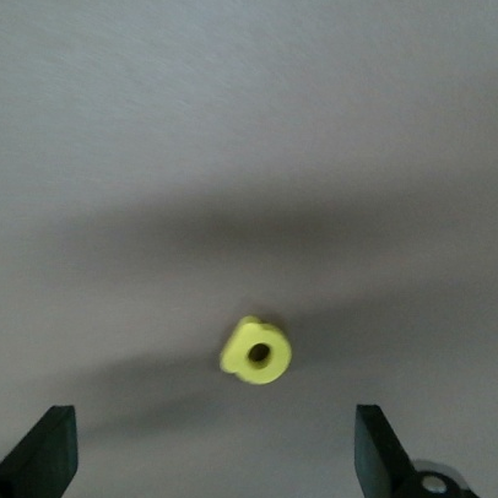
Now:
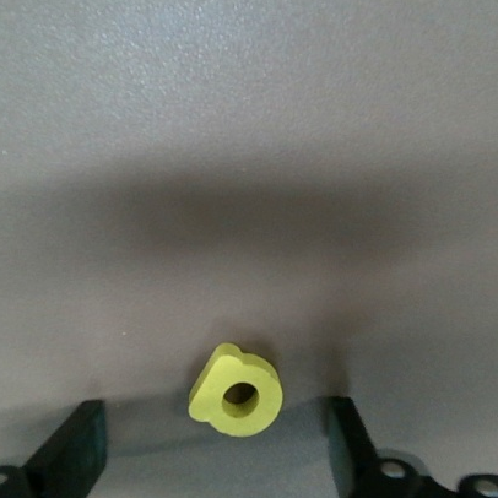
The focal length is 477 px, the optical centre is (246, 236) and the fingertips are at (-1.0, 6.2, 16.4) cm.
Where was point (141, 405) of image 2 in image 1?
[185, 361]
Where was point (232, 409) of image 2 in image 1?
[253, 363]
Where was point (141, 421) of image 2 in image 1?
[185, 372]
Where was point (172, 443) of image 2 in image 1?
[207, 390]
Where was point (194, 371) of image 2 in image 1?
[225, 335]
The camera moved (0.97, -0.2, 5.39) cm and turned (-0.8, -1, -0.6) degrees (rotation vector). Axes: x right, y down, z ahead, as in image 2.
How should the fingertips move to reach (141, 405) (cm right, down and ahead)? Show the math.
In image 1: (185, 361)
Lens distortion: small
Corrected for the turn = (185, 361) rotated by (0.8, 1, 0.6) degrees = (192, 353)
Disparity in y = 353 - 405 = -52 px
Pixels from centre = 353 - 236 = 117 px
Depth = (focal length * move down - pixels from centre * move ahead) / disparity = (477 * (-0.2) - 117 * 5.39) / (-52) = (-95.4 - 630.63) / (-52) = -726.03 / (-52) = 14.0 cm
Right of the camera = (x - centre x) * depth / focal length = (141 - 246) * 14.0 / 477 = -3.1 cm
Down from the camera = (y - centre y) * depth / focal length = (405 - 236) * 14.0 / 477 = 5.0 cm
Offset = (right, down, depth) - fingertips = (-3.1, 5.0, 14.0) - (-1.0, 6.2, 16.4) = (-2.1, -1.2, -2.4) cm
Between the fingers? maybe
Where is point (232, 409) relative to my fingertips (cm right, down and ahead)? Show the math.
In image 1: (253, 363)
Lens distortion: small
Corrected for the turn = (253, 363) rotated by (0.8, 1, 0.6) degrees = (260, 356)
Disparity in y = 356 - 409 = -53 px
Pixels from centre = 356 - 236 = 120 px
Depth = (focal length * move down - pixels from centre * move ahead) / disparity = (477 * (-0.2) - 120 * 5.39) / (-53) = (-95.4 - 646.8) / (-53) = -742.2 / (-53) = 14.0 cm
Right of the camera = (x - centre x) * depth / focal length = (232 - 246) * 14.0 / 477 = -0.4 cm
Down from the camera = (y - centre y) * depth / focal length = (409 - 236) * 14.0 / 477 = 5.1 cm
Offset = (right, down, depth) - fingertips = (-0.4, 5.1, 14.0) - (-1.0, 6.2, 16.4) = (0.6, -1.1, -2.4) cm
Between the fingers? maybe
